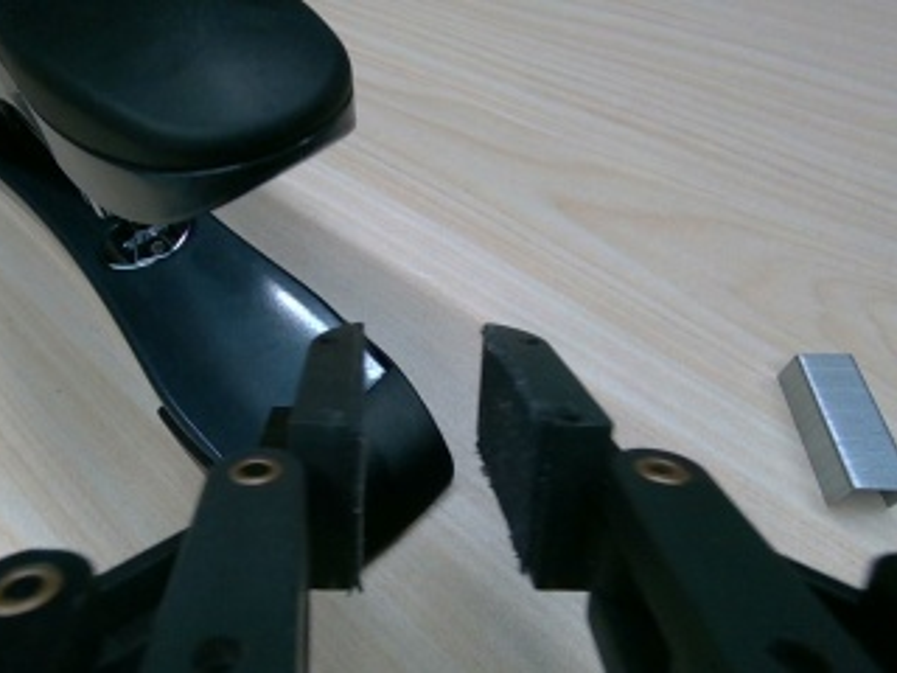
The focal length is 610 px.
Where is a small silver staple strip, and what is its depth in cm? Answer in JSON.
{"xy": [856, 461], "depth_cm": 12.6}
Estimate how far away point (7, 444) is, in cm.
15.5
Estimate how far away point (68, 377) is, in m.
0.17
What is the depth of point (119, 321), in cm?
15.7
